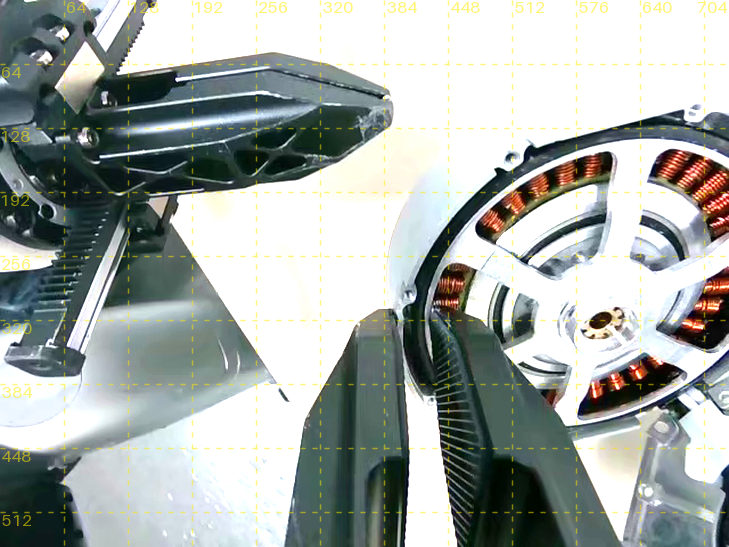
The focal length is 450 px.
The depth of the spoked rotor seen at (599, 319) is 9 centimetres.
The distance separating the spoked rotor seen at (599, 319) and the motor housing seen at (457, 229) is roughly 4 centimetres.
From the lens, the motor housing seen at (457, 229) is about 8 centimetres away.
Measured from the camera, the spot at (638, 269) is 9 centimetres away.
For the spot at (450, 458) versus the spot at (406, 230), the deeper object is the spot at (406, 230).
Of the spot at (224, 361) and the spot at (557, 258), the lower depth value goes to the spot at (557, 258).
